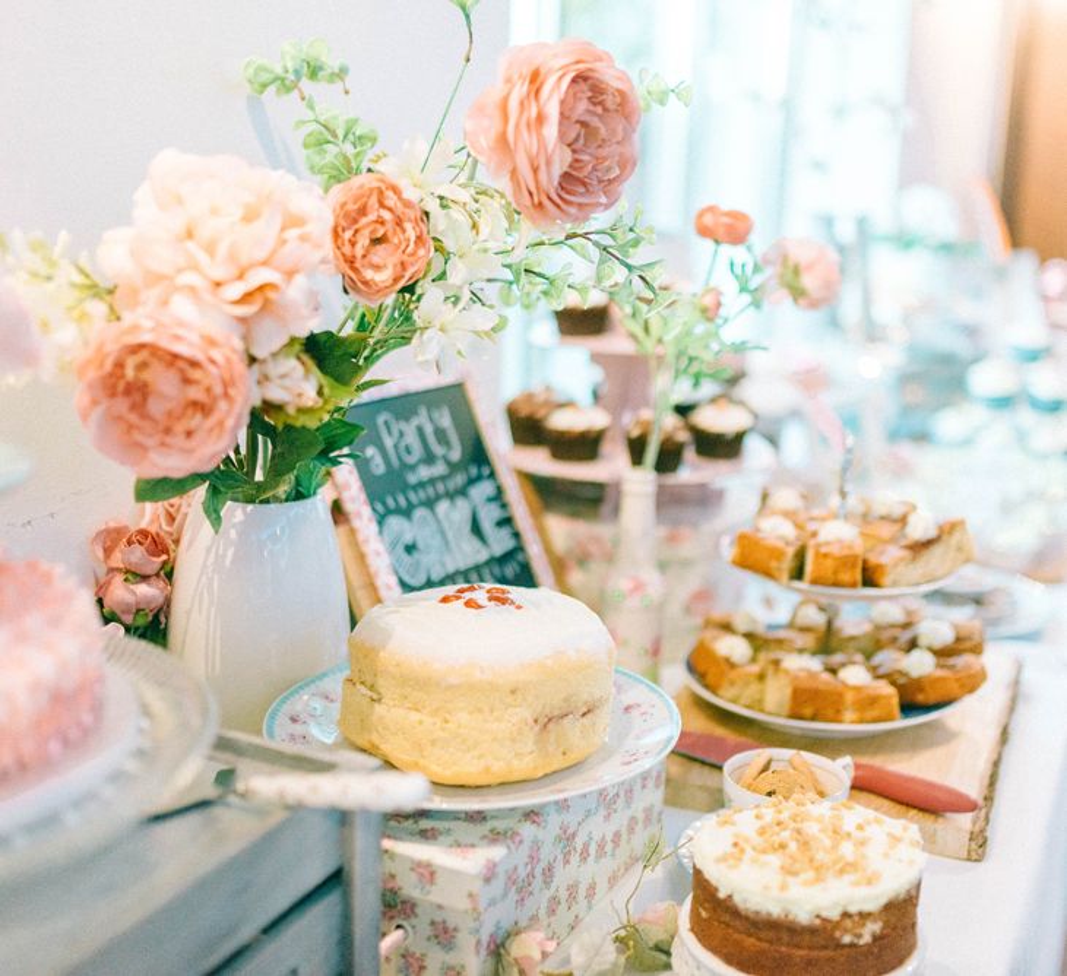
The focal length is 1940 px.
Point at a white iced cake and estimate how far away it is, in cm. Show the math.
Location: (480, 683)
Opposite edges: (342, 691), (611, 680)
Apparent span = sqrt((611 - 342)^2 + (691 - 680)^2) = 269 px
Actual span: about 18.1 cm
Depth = focal length * actual span / apparent span = 1940 * 18.1 / 269 = 130.5 cm
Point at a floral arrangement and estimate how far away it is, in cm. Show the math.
Location: (715, 307)
Opposite edges: (642, 459), (809, 240)
Apparent span = sqrt((809 - 642)^2 + (459 - 240)^2) = 275 px
Actual span: about 26.5 cm
Depth = focal length * actual span / apparent span = 1940 * 26.5 / 275 = 186.9 cm
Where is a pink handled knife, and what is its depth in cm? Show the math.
Location: (861, 776)
Opposite edges: (680, 738), (978, 805)
Apparent span = sqrt((978 - 680)^2 + (805 - 738)^2) = 305 px
Actual span: about 25.2 cm
Depth = focal length * actual span / apparent span = 1940 * 25.2 / 305 = 160.3 cm
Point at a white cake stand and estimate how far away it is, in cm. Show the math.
Location: (600, 770)
Opposite edges: (263, 729), (670, 750)
Apparent span = sqrt((670 - 263)^2 + (750 - 729)^2) = 408 px
Actual span: about 29.0 cm
Depth = focal length * actual span / apparent span = 1940 * 29.0 / 408 = 137.9 cm
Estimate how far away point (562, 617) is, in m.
1.350
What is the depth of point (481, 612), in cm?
134.1
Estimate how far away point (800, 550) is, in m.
1.807
